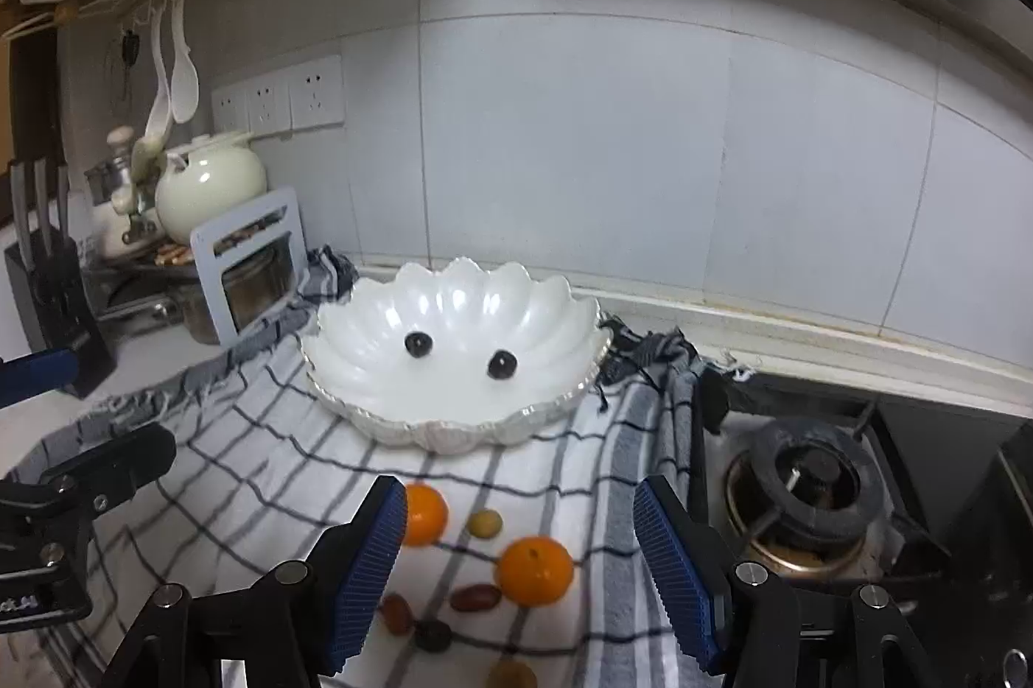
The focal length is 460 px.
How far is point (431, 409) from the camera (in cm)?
40.8
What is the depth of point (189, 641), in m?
0.049
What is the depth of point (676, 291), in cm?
50.6
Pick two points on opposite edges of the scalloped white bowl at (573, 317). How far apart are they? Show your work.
True size ≈ 26.7 cm
Edge pixels: (306, 371), (607, 341)
Size in the image = sqrt((607 - 306)^2 + (371 - 341)^2) = 302 px
